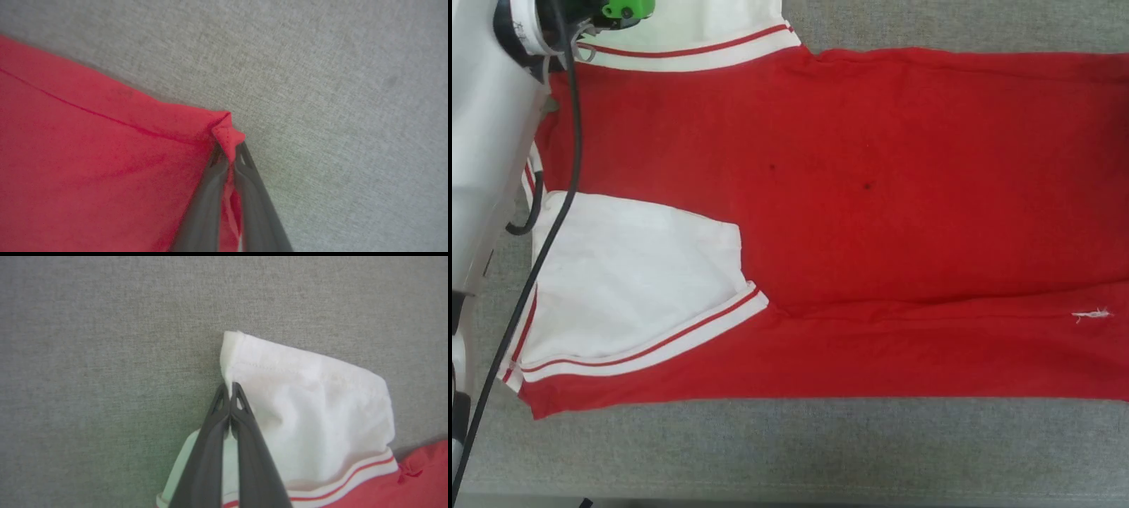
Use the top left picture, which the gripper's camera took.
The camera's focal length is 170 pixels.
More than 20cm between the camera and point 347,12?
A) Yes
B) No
B)
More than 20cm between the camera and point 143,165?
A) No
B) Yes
A)
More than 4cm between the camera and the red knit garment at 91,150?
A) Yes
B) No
A)
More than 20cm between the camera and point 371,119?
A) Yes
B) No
B)
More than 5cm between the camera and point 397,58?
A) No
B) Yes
B)
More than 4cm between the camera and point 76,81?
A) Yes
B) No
A)
